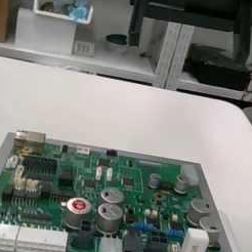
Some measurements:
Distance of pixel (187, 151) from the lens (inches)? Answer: Roughly 29.7 in
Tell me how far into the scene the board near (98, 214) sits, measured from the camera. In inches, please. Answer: Roughly 11.3 in
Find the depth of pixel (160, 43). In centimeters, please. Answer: Roughly 278.9 cm
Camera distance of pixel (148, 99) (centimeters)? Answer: Roughly 94.3 cm
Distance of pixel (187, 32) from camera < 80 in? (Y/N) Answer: N
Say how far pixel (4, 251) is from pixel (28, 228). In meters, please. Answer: Roughly 0.019 m
